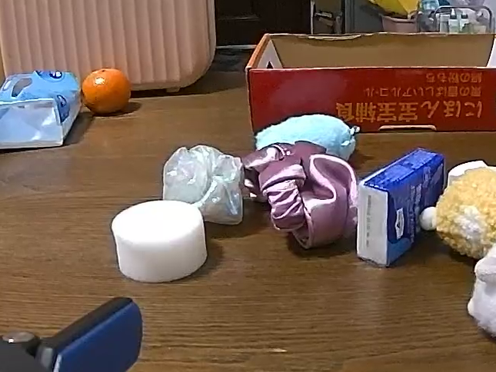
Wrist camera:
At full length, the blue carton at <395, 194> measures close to 8.5cm.
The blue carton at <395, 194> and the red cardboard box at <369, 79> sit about 24.9cm from each other.
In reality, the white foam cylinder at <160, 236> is 5.7cm wide.
